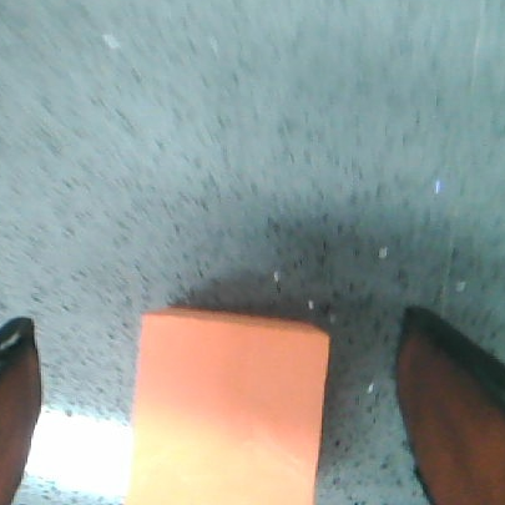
Operator: Moving 22 mm along the pointing direction, do the gripper's fingertips undershoot the orange cube seen at <227, 414>? Answer yes or no.
Robot: Yes
Operator: To increase the distance from the orange cube seen at <227, 414>, which vertical direction in the image should the gripper take?
Robot: up
